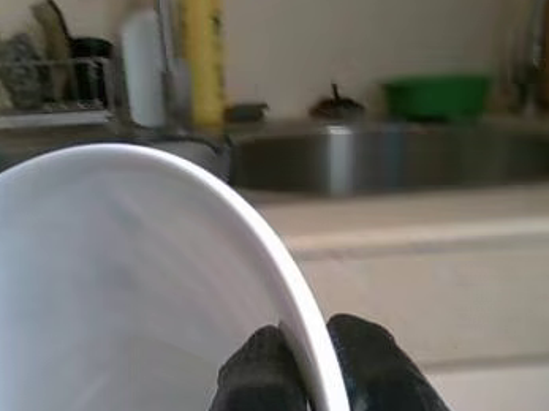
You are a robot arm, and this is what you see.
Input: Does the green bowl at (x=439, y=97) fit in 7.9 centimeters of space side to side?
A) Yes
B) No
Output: A)
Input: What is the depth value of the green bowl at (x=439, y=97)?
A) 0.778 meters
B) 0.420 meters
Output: A)
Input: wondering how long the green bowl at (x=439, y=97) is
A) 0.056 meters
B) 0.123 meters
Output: B)
